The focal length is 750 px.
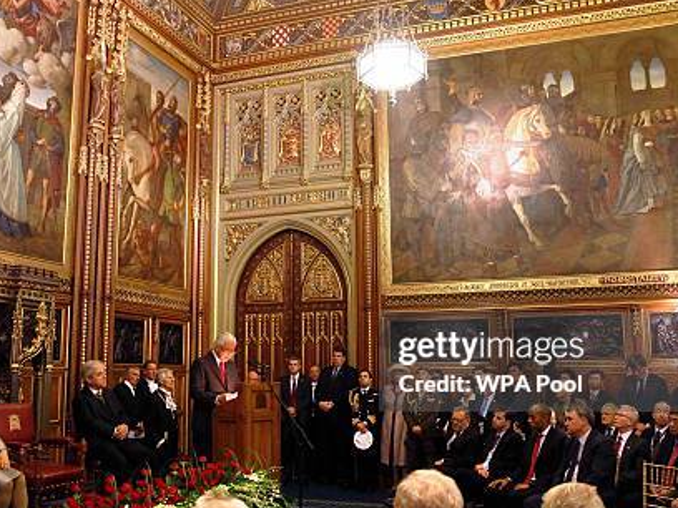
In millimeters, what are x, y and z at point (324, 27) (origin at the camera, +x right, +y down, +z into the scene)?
(-254, -3989, 13250)

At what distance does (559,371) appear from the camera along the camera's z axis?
11.2 m

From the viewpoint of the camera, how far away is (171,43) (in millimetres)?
12466

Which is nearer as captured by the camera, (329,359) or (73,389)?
(73,389)

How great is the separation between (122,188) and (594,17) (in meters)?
7.63

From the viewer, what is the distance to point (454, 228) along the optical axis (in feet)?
39.6

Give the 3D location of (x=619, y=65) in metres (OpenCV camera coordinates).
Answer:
(4.21, -2.85, 11.67)

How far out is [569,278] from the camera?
11442 millimetres

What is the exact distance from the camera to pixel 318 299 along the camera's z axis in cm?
1285

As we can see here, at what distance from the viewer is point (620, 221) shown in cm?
1133

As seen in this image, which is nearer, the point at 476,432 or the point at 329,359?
the point at 476,432

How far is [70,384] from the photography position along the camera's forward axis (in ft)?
31.7

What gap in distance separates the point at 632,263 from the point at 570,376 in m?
1.86

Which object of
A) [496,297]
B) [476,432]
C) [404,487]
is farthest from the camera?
[496,297]

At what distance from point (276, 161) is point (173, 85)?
2211 mm

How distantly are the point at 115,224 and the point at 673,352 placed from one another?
8.07m

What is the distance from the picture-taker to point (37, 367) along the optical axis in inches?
326

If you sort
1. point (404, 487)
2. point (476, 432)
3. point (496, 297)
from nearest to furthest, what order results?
point (404, 487) → point (476, 432) → point (496, 297)

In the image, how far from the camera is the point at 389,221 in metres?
12.4

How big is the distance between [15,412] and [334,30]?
849 centimetres

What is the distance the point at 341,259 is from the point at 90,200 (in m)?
4.35

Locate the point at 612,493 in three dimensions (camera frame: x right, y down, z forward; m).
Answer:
(2.31, 2.03, 6.57)

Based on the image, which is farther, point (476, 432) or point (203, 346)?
point (203, 346)
